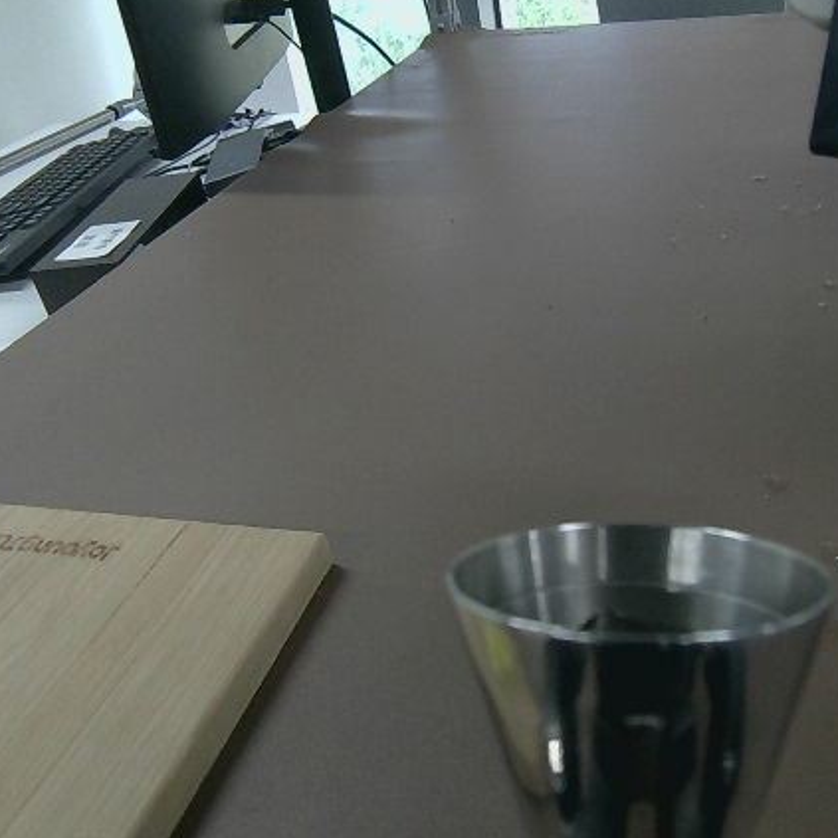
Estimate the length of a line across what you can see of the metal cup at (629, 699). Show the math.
Physical size ≈ 3.5 cm
Opposite edges: (488, 699), (795, 699)
Size in pixels = 795 - 488 = 307 px
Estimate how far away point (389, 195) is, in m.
0.75
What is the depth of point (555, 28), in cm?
122.1
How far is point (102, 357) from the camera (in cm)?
56.7
